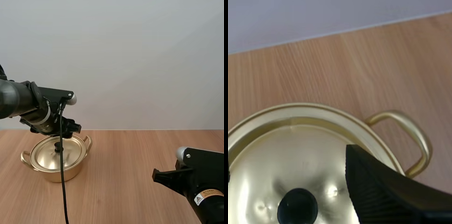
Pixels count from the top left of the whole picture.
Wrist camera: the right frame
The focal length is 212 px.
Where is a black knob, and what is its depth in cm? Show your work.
Position in the image: (297, 208)
Edge pixels: (277, 209), (317, 209)
Apparent size = 317 − 277 = 40 px
True size ≈ 2.6 cm
Depth = focal length × true size ÷ apparent size = 212 × 2.6 ÷ 40 = 13.8 cm
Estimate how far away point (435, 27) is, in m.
0.291
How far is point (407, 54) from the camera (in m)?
0.278
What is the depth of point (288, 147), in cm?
18.2
